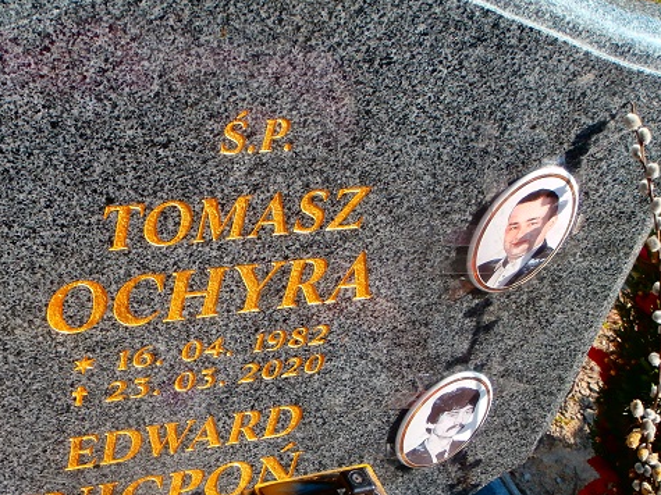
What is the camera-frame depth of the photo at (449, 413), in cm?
107.6
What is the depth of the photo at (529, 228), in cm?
93.9
